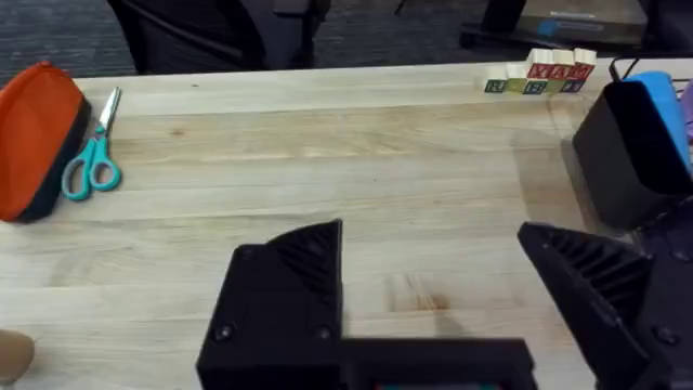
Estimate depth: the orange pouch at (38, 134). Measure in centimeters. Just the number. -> 55
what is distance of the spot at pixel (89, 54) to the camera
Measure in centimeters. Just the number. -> 188
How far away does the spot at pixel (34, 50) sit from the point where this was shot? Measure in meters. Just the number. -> 1.90
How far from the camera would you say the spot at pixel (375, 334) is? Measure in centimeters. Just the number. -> 47
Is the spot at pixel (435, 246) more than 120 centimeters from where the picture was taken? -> No
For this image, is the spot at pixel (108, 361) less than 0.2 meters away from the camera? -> No
